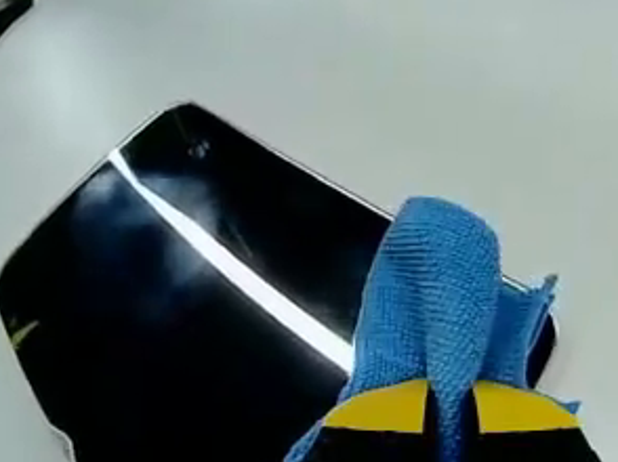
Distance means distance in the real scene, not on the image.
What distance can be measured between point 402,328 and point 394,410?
2.9 cm

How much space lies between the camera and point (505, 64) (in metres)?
0.212

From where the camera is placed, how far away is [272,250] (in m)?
0.166

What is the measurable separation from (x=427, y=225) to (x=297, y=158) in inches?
3.43

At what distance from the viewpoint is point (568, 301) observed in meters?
0.132

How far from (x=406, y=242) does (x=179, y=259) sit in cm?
9.4

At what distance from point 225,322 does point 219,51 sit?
19.3 centimetres

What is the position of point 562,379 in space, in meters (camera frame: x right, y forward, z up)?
(0.076, 0.117, -0.049)

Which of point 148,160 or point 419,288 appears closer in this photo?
point 419,288

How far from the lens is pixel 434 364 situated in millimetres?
102

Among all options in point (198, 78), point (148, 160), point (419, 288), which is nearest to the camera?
point (419, 288)

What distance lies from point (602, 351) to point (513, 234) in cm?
5.6

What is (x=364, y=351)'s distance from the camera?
0.388 ft

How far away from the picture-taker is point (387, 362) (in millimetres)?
111

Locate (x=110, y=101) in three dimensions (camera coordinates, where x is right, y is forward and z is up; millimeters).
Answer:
(-137, 267, 79)

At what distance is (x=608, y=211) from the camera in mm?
147

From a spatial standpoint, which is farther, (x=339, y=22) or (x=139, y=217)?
(x=339, y=22)

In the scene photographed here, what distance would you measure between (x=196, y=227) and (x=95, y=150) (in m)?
0.110

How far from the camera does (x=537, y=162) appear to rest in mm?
169

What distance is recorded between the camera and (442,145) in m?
0.185

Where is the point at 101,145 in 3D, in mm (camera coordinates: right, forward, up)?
(-125, 240, 45)

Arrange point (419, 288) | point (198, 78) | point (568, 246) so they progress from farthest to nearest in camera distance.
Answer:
point (198, 78), point (568, 246), point (419, 288)

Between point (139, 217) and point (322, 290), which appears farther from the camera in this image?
point (139, 217)
